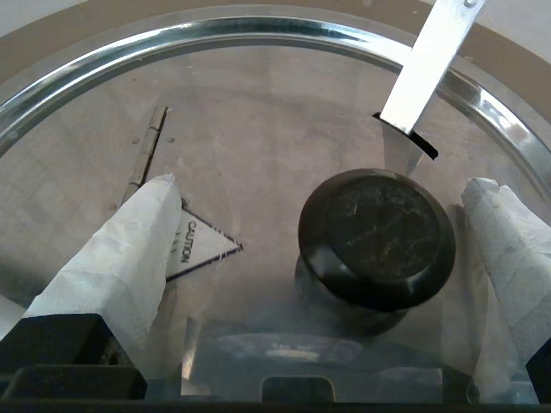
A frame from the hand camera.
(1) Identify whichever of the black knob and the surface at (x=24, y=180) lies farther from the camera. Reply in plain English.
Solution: The surface at (x=24, y=180) is deeper.
